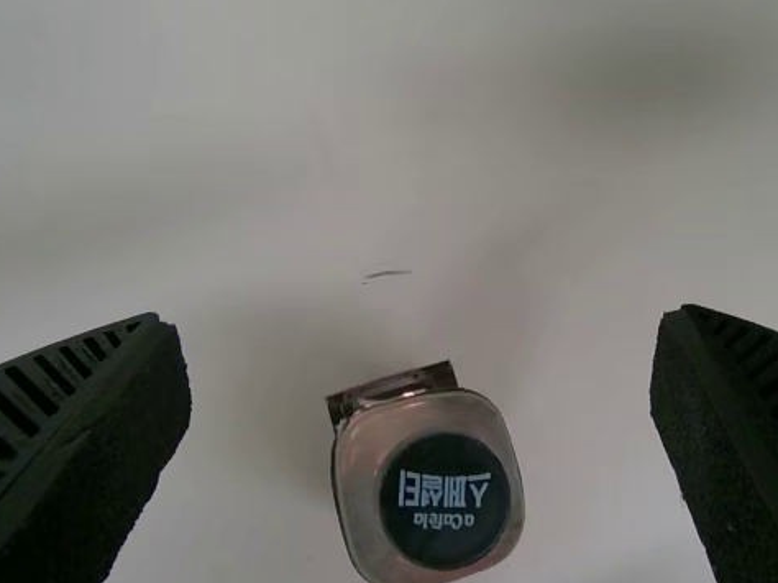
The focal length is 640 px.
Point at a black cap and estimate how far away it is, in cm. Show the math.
Location: (443, 491)
Edge pixels: (444, 434), (444, 569)
Size in pixels = 569 - 434 = 135 px
Physical size ≈ 3.6 cm
Depth = focal length · physical size / size in pixels = 640 · 3.6 / 135 = 17.1 cm
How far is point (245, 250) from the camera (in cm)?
35.0
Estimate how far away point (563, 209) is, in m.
0.38
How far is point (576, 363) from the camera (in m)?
0.36
